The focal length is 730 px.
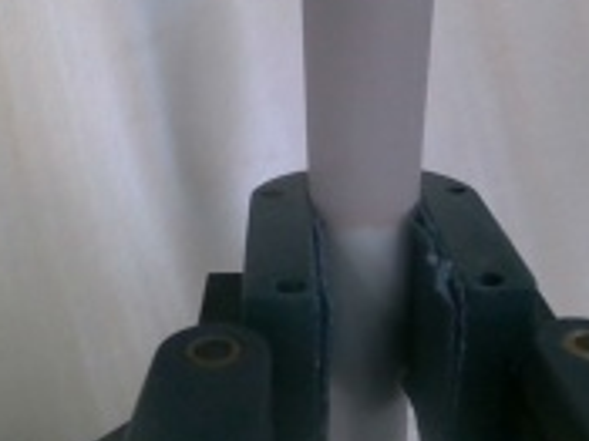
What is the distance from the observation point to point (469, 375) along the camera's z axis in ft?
0.256

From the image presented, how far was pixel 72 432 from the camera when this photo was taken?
0.510ft

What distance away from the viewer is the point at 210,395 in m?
0.066

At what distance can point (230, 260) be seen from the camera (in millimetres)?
167

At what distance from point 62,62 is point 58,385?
0.073 metres

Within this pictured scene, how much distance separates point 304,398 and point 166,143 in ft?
0.338

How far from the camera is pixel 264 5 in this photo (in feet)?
0.586

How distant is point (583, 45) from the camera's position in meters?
0.192

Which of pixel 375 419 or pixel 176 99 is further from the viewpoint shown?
pixel 176 99

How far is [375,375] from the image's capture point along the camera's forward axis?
0.096m

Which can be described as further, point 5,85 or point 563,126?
point 563,126

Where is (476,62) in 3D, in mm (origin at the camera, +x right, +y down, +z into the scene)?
(47, -41, 186)

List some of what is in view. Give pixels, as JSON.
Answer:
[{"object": "shaft", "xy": [365, 126]}]

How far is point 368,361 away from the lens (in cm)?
9.5

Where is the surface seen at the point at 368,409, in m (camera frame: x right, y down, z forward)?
(0.010, 0.025, 0.097)

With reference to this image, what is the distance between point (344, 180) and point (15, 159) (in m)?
0.102

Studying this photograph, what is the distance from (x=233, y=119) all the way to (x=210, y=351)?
10.6 centimetres
